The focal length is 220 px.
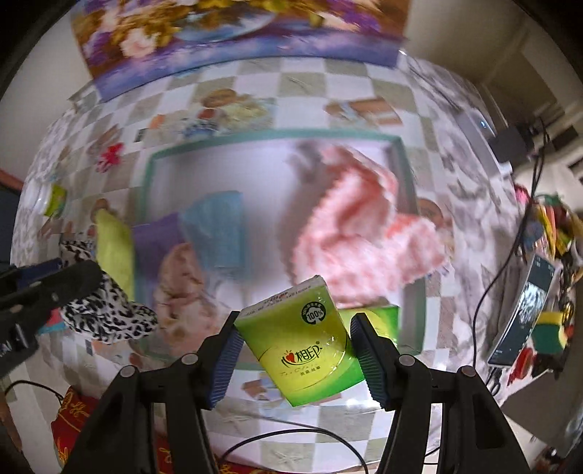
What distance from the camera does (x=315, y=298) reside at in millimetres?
96

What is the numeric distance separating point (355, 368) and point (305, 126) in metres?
0.254

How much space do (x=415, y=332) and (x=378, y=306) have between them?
2.19 inches

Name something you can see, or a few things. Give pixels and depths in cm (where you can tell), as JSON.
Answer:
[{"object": "green tissue pack", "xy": [304, 341], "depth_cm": 9.8}, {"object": "pink fluffy cloth", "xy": [360, 226], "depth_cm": 17.4}, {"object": "phone", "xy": [525, 310]}, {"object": "blue cloth", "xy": [218, 226], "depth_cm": 20.3}, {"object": "beige cloth", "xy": [179, 280], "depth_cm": 18.4}, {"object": "purple cloth", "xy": [155, 237], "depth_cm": 19.1}]

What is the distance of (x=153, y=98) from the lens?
255 mm

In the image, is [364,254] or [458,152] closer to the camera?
[364,254]

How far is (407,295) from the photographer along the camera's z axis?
210 mm

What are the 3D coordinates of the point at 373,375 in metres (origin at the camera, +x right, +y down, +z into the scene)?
(0.032, 0.049, 0.078)

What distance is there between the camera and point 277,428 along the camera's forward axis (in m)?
0.203

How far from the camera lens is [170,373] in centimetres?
6.4

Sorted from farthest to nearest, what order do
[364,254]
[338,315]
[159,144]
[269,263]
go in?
[159,144], [269,263], [364,254], [338,315]

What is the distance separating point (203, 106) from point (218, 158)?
4.27 inches

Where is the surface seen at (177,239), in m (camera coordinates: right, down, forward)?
(-0.114, -0.016, 0.195)

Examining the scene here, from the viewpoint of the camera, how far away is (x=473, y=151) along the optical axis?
9.15 inches

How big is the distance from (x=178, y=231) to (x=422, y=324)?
0.839ft

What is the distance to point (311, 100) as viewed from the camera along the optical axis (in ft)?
0.790

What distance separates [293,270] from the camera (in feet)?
0.659

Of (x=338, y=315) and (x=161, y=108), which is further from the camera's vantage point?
(x=161, y=108)
